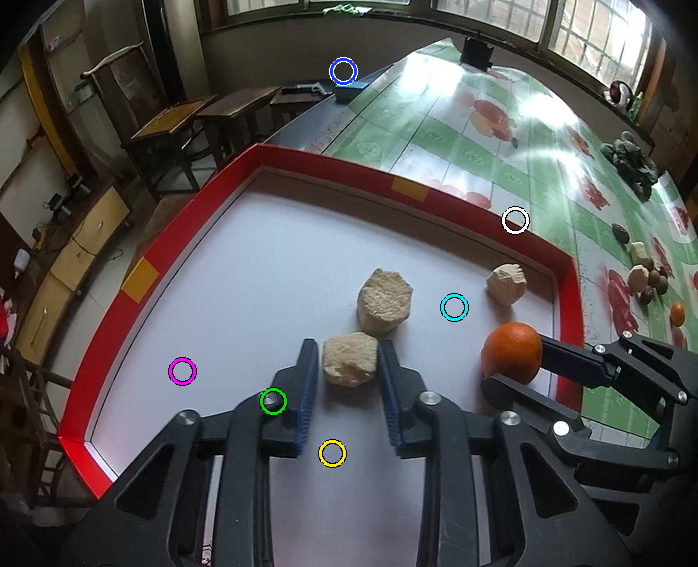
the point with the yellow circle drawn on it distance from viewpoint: 10.8 centimetres
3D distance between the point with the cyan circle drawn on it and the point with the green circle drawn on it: 11.6 centimetres
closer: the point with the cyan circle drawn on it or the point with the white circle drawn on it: the point with the cyan circle drawn on it
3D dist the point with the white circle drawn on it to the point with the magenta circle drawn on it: 27.7 centimetres
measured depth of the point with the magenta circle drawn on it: 12.3 centimetres
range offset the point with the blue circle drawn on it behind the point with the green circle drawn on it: 102.1 centimetres
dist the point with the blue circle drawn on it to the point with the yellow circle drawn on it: 156.8 centimetres
